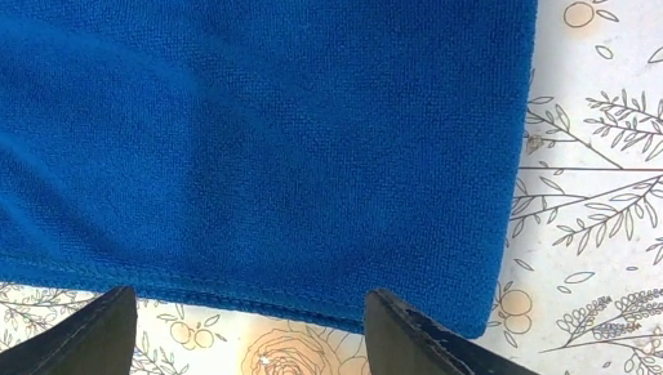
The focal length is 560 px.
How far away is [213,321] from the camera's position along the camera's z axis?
220mm

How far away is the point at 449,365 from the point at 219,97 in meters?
0.137

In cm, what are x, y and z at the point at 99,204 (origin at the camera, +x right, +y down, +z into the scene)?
(-9.1, 0.6, 21.0)

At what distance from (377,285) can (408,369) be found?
0.277 feet

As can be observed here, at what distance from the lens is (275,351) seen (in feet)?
0.717

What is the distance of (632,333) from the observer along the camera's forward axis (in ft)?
0.666

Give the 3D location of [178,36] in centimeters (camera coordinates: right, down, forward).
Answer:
(-5.4, -5.3, 19.5)

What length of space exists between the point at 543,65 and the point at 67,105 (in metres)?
0.172

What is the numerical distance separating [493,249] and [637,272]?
5.5 cm

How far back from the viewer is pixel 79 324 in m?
0.105

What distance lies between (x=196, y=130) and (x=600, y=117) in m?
0.136

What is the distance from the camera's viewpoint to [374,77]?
0.614 ft

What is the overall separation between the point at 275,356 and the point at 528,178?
114 mm

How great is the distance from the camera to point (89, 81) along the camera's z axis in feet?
0.678

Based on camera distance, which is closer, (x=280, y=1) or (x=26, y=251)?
(x=280, y=1)

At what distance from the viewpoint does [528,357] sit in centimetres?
20.8

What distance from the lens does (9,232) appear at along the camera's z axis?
21.7 cm

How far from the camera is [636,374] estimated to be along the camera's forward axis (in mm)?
204

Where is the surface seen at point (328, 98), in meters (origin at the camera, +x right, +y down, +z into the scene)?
(-0.002, -0.030, 0.193)

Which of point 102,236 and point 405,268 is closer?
point 405,268
